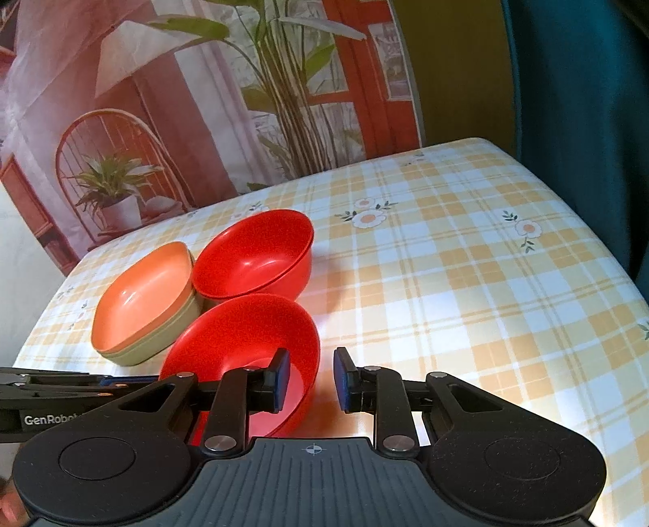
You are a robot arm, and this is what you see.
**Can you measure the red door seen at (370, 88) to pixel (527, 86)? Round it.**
approx. 31 cm

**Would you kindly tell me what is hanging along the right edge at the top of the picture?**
It is a dark teal fabric that looks like a curtain.

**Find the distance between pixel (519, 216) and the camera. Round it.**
approx. 26 cm

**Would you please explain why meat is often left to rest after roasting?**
Resting lets the juices settle back into the meat, so fewer run out when it is carved.

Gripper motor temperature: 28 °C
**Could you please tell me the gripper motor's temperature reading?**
28 °C

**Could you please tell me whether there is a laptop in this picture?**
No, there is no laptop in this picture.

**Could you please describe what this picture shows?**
A black robot gripper is in front of a table with a checked, flowered cloth and several colourful bowls, with a mural of plants and a wicker chair on the wall behind.

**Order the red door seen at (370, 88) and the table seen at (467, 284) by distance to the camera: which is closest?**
the table

